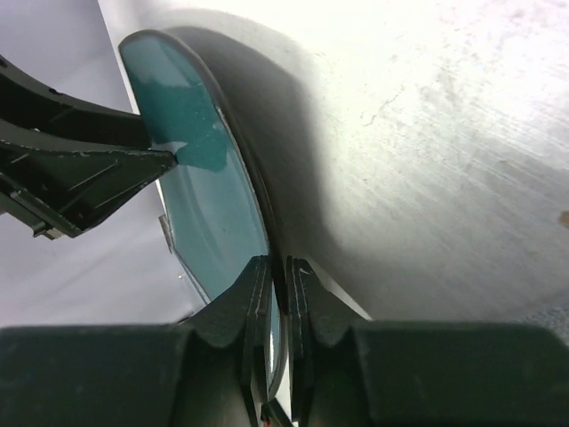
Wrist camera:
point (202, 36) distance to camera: 6.2 inches
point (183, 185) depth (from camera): 9.4 inches
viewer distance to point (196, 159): 7.8 inches
